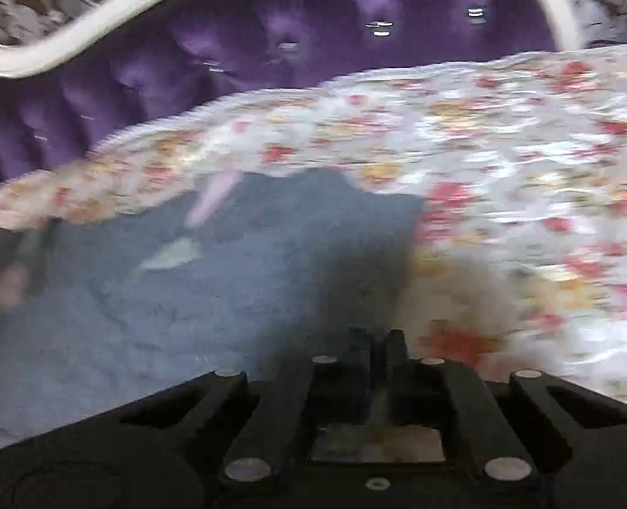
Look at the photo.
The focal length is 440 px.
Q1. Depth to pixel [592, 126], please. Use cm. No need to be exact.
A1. 24cm.

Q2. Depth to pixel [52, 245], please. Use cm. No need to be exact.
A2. 31cm.

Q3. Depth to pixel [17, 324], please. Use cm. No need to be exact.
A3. 25cm.

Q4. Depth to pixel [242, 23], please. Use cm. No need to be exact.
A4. 39cm.

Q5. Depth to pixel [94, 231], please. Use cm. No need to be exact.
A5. 31cm.

